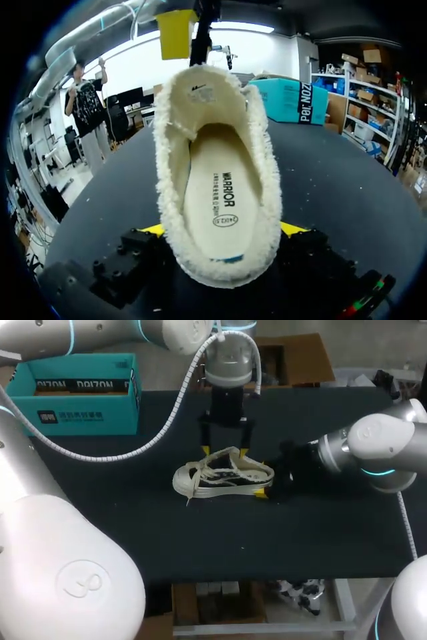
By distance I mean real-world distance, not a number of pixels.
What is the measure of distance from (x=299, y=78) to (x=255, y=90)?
402.7 centimetres

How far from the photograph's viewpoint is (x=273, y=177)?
0.080m

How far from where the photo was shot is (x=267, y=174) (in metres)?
0.081

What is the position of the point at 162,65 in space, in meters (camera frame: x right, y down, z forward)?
(-1.309, -2.293, 2.195)

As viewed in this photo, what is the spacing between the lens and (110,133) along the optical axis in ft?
5.924

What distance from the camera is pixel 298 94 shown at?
1.150ft

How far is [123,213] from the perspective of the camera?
0.123 meters

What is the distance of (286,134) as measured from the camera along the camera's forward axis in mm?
309

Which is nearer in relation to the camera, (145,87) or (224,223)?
(224,223)

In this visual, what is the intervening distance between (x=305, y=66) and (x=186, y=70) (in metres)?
4.199

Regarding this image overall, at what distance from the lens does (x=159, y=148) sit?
8.9cm

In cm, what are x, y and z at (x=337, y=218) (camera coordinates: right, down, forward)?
(11.9, 5.1, 10.2)

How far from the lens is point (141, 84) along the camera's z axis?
230.1 centimetres

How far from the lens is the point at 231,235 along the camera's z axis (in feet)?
0.256

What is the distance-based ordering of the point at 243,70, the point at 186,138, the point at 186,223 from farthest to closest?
the point at 243,70
the point at 186,138
the point at 186,223

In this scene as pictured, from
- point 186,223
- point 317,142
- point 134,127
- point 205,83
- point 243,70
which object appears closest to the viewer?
point 186,223

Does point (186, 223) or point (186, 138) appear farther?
point (186, 138)

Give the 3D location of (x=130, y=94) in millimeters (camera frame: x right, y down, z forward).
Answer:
(-1958, -1603, 2147)

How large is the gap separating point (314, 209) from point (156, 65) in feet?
11.372

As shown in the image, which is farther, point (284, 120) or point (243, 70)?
point (243, 70)

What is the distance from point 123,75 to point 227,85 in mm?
3677

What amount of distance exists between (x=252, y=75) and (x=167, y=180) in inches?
135.75
